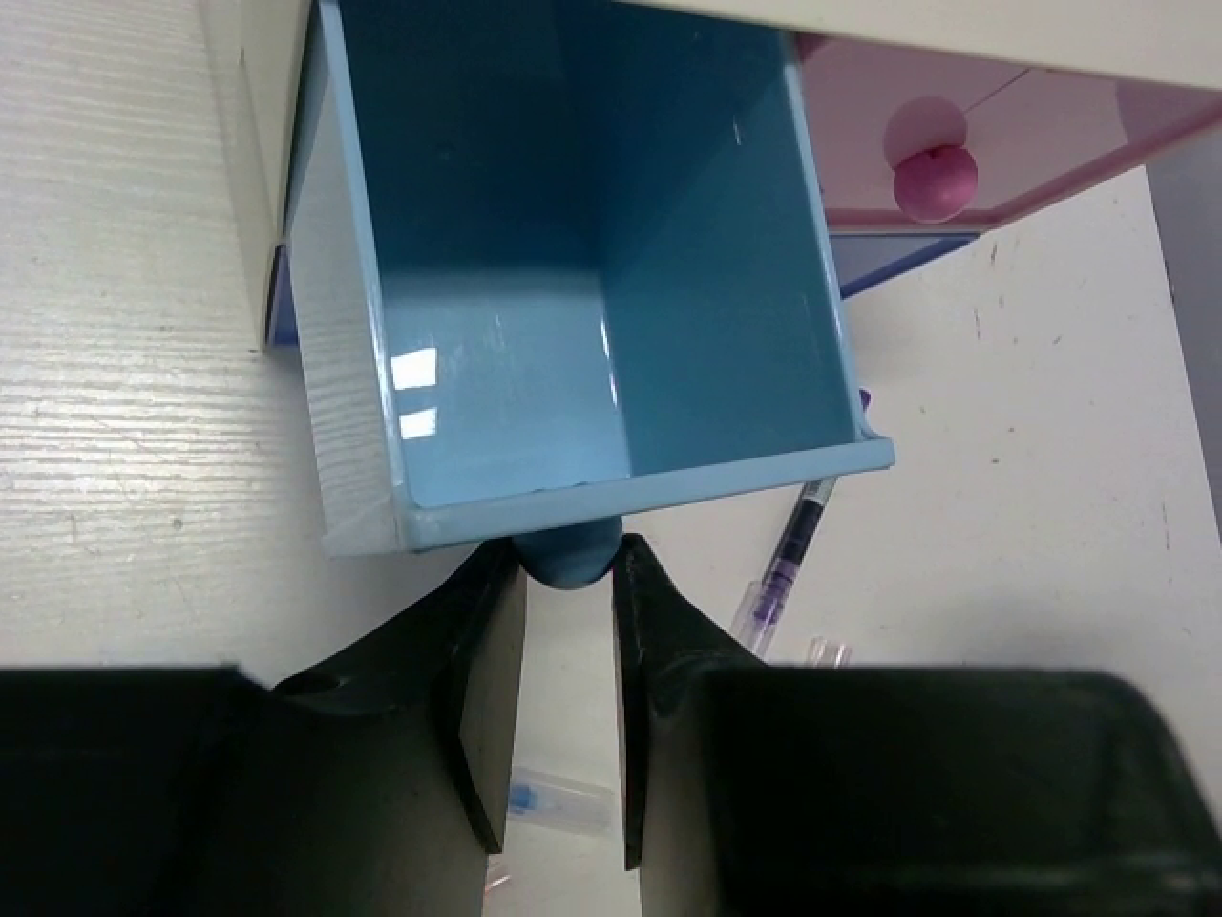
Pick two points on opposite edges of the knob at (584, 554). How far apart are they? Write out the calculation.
Real span ≈ 1.7 cm
Edges: (524, 566), (620, 548)
Span in the image = sqrt((620 - 524)^2 + (566 - 548)^2) = 98 px
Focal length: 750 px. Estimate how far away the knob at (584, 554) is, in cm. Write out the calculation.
Depth = focal length * real span / span in the image = 750 * 1.7 / 98 = 13.0 cm
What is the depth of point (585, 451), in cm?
17.1
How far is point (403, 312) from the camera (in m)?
0.161
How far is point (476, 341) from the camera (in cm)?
16.7
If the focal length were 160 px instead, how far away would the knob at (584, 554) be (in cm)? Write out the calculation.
Depth = focal length * real span / span in the image = 160 * 1.7 / 98 = 2.8 cm
